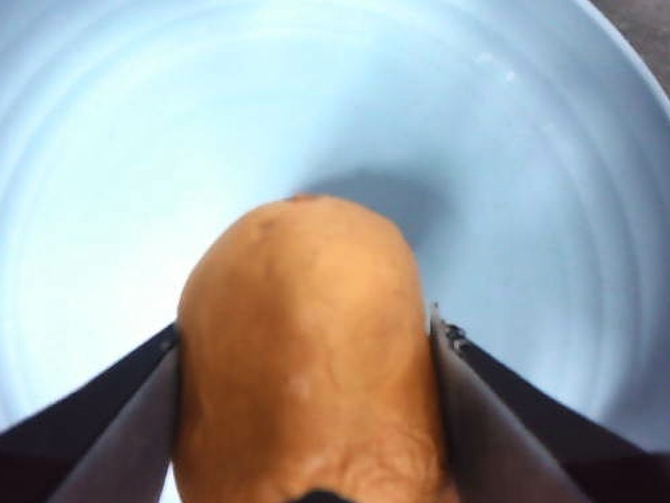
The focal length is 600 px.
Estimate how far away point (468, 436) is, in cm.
10.7
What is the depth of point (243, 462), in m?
0.095
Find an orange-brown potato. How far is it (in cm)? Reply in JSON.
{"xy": [311, 392], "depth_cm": 9.4}
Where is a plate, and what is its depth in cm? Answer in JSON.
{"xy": [189, 63], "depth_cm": 15.7}
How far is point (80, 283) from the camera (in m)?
0.165
